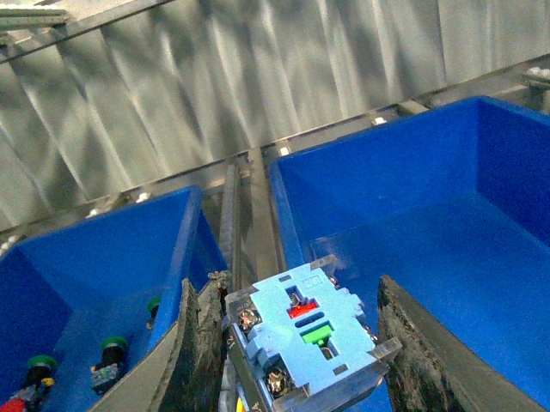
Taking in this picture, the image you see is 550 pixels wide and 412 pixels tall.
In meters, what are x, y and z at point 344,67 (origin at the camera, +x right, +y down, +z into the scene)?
(0.207, -0.428, 1.026)

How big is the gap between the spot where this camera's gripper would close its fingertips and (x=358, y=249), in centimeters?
48.5

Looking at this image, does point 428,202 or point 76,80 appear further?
point 76,80

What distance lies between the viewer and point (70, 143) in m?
1.053

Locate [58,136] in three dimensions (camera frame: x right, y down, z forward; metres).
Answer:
(-0.666, -0.223, 1.041)

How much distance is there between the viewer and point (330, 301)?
92 mm

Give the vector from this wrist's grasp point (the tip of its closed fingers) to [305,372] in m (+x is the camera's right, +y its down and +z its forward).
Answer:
(-0.001, 0.014, -0.023)

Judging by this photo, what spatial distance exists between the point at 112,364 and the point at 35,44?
86.8cm

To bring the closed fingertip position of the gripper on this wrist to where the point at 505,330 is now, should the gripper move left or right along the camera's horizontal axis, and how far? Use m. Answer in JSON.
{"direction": "right", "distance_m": 0.260}

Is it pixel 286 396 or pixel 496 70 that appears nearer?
pixel 286 396

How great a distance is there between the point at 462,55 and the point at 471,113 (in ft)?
2.056

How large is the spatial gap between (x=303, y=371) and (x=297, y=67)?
105.5 cm

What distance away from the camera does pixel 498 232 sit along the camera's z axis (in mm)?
512

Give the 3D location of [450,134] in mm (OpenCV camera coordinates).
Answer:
(280, -120, 543)

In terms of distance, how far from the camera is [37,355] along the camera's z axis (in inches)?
20.85

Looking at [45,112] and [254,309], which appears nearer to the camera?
[254,309]

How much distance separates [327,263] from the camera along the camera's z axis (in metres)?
0.103

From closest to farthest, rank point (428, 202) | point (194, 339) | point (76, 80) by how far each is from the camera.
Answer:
point (194, 339)
point (428, 202)
point (76, 80)

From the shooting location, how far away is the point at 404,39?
99.4 cm

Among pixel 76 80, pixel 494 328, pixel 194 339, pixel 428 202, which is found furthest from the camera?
pixel 76 80

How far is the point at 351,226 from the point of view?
601 millimetres

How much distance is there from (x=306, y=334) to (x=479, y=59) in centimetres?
121.2

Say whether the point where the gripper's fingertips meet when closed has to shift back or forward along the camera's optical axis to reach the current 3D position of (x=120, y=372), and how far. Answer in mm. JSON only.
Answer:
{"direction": "forward", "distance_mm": 363}

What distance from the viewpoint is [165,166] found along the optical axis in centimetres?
110.9

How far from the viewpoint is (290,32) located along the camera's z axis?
0.981m

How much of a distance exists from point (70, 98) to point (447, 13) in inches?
44.05
